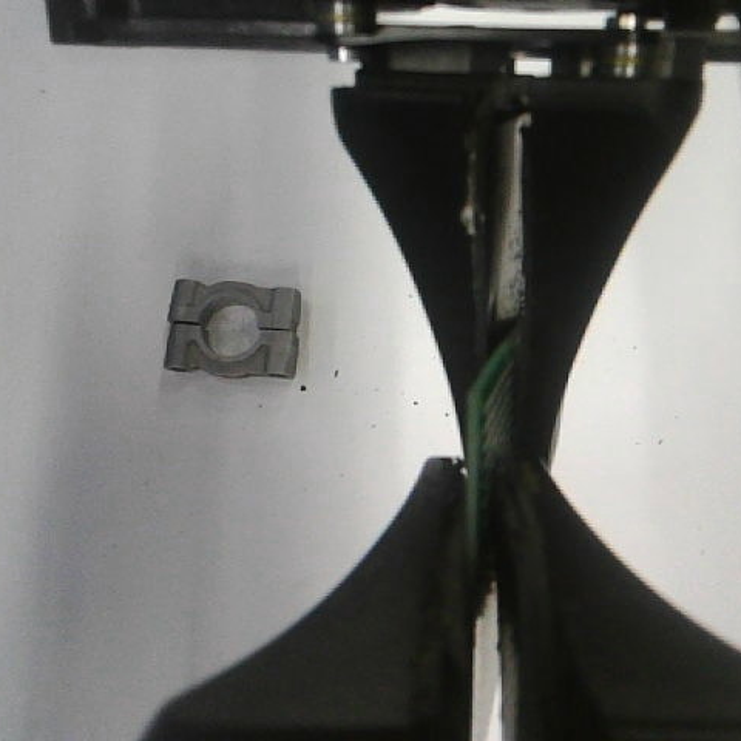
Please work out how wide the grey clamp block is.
The grey clamp block: about 2.1 in.
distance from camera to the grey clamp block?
Depth: 12.3 in.
